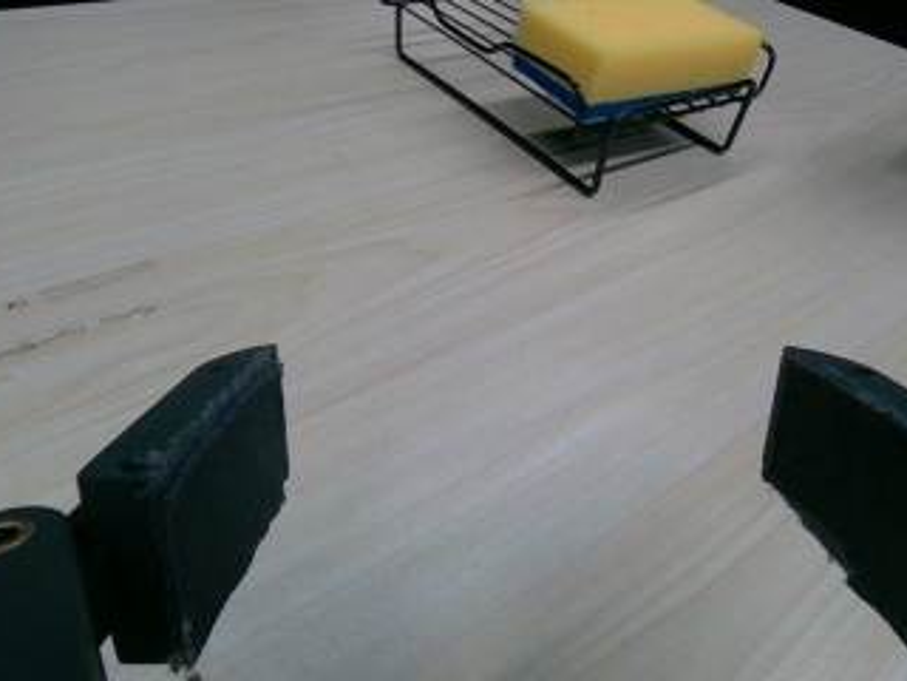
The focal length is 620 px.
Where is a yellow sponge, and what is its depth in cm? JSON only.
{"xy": [639, 49], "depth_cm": 28.6}
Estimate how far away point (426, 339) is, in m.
0.233
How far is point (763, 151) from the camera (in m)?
0.367
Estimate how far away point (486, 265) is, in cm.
26.7
